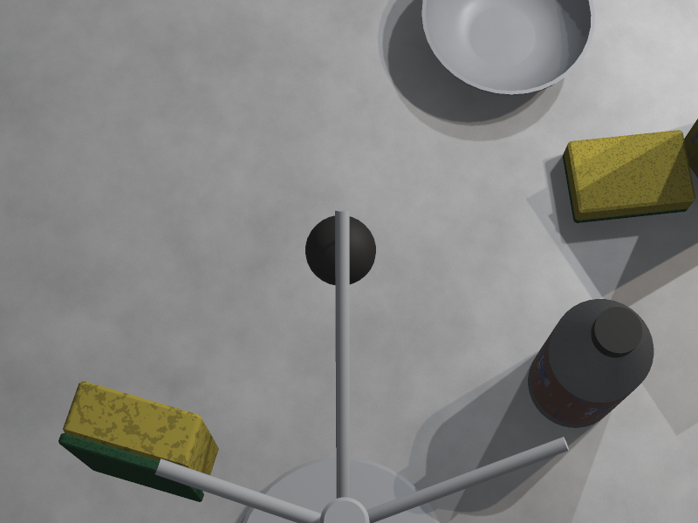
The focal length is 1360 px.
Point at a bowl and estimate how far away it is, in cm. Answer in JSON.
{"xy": [509, 41], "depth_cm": 108.8}
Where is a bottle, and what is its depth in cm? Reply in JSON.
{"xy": [590, 363], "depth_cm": 87.6}
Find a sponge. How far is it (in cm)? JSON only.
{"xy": [136, 438], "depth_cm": 73.0}
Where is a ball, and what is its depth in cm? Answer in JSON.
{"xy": [325, 250], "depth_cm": 74.8}
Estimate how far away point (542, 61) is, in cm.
108.1
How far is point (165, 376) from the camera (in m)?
1.012
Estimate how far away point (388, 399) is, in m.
1.009
